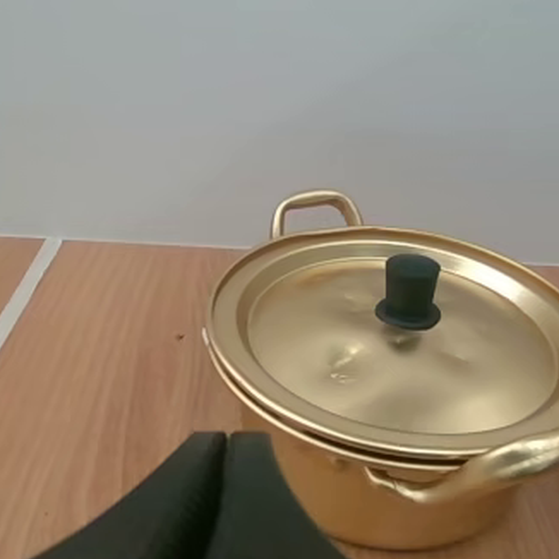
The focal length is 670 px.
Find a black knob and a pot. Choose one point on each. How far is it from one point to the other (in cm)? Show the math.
Black knob: at (410, 290), depth ≈ 27.3 cm
Pot: at (403, 402), depth ≈ 24.6 cm
Offset in the image plane ≈ 4.2 cm
Depth offset = 27.3 − 24.6 = 2.7 cm
Distance = √(offset in the image plane² + depth offset²) = √(4.2² + 2.7²) = 5.0 cm
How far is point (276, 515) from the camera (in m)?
0.086
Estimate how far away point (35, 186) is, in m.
0.466
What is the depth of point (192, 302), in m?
0.428
